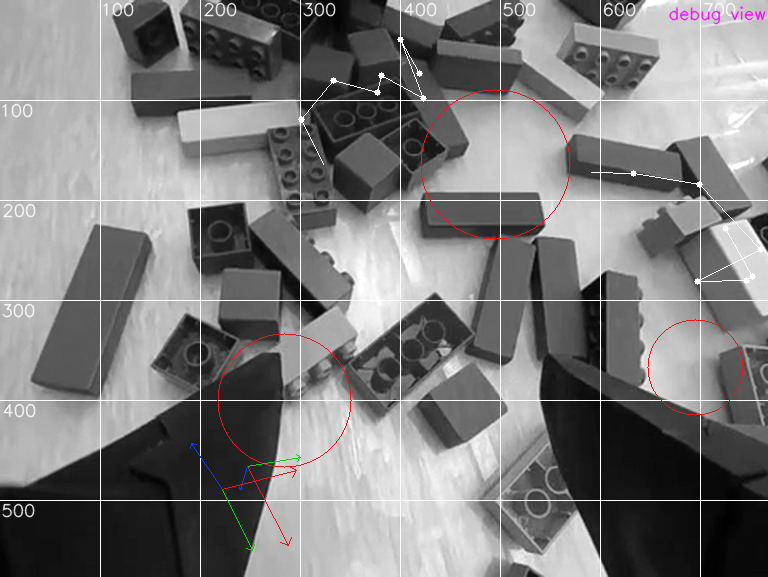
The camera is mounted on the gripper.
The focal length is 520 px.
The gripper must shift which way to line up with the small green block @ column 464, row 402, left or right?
right
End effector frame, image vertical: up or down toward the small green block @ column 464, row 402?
down
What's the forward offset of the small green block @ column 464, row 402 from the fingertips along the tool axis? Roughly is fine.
0.12 m
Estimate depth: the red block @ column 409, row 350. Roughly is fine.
0.28 m
